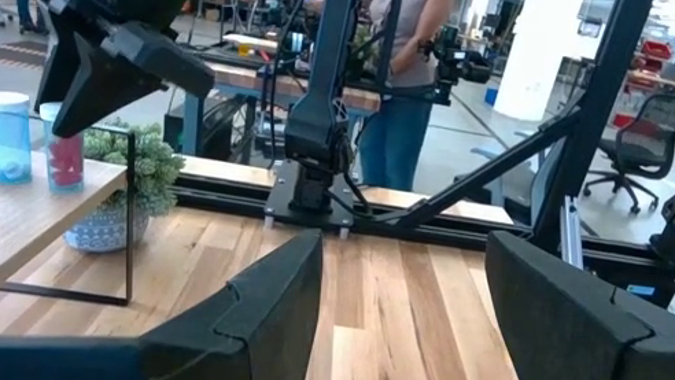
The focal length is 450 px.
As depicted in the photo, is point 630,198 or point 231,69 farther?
point 630,198

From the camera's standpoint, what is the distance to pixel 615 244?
2.304ft

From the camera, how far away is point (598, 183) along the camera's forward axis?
3.521 m

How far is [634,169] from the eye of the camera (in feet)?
11.212

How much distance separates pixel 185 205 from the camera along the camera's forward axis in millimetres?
654

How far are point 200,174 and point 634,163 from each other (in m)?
3.757

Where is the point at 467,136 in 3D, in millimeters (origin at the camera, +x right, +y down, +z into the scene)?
(1219, -501, 4077)

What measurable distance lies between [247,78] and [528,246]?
1653 mm

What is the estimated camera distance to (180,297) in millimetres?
479

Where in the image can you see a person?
(404, 50)

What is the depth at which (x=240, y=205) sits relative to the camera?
0.651 meters

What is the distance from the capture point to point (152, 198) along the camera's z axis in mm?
506

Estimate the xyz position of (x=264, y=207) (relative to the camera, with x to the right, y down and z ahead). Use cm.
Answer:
(-10.3, 2.5, 64.7)

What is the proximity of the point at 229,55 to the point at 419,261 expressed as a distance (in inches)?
58.59

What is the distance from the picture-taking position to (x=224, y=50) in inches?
76.05

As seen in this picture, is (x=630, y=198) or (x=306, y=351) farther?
(x=630, y=198)

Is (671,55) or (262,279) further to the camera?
(671,55)

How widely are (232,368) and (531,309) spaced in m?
0.057
